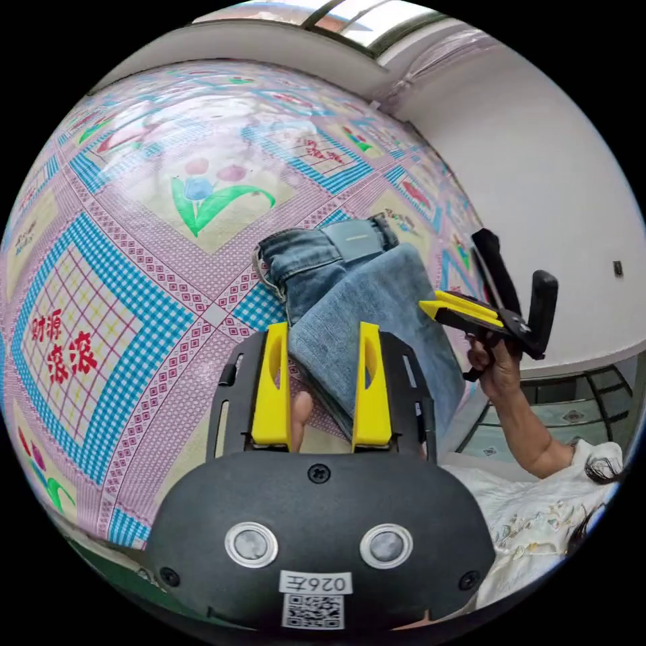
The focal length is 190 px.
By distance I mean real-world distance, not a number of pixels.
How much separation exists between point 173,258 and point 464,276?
744 mm

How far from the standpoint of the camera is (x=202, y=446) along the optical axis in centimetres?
13.7

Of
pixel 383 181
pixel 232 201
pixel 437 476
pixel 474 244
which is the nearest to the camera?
pixel 437 476

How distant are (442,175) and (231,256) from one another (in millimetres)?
1457

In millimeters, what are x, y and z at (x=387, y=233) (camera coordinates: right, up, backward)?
(92, 142, -253)

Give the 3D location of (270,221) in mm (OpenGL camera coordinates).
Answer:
(-71, 138, -215)

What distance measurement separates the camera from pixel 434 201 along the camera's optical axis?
1.857ft

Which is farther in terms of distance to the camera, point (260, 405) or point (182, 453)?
point (182, 453)

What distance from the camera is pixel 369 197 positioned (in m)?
0.337

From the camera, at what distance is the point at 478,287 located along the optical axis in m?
0.604

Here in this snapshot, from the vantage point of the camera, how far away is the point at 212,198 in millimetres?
178

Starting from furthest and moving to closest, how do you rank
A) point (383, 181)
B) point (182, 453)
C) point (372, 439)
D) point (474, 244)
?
point (474, 244), point (383, 181), point (182, 453), point (372, 439)

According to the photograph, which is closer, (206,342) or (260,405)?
(260,405)

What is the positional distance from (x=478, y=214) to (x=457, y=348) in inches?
50.03

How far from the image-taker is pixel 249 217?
20.1 cm

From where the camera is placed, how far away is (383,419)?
68mm

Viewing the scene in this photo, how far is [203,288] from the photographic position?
166mm

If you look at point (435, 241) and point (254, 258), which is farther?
point (435, 241)

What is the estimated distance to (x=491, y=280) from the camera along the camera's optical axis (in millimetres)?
660

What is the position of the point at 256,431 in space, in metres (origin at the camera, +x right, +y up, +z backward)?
(-0.026, -0.039, -0.064)

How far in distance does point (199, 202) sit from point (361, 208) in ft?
0.905

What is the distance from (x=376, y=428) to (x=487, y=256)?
0.960 meters

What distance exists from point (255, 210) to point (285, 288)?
0.122 m
